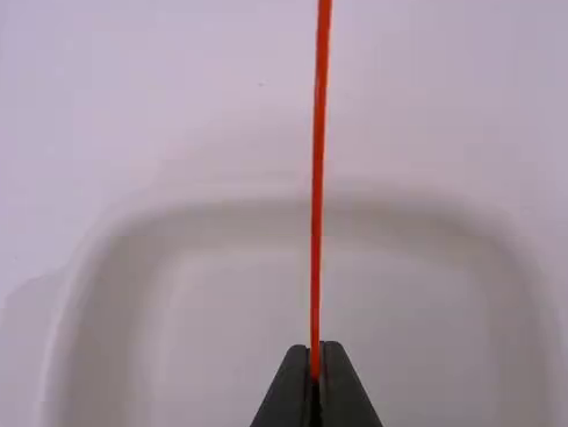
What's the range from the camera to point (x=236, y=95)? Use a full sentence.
The camera is separated from point (x=236, y=95) by 9.7 in.
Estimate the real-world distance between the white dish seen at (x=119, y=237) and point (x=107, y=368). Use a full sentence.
As the crow flies, the white dish seen at (x=119, y=237) to point (x=107, y=368) is 2.2 in.
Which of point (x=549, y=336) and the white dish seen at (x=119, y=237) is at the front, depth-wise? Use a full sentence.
Between point (x=549, y=336) and the white dish seen at (x=119, y=237), the one more in the foreground is point (x=549, y=336).
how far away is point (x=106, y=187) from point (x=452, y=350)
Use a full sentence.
Point (x=452, y=350) and point (x=106, y=187) are 7.3 in apart.
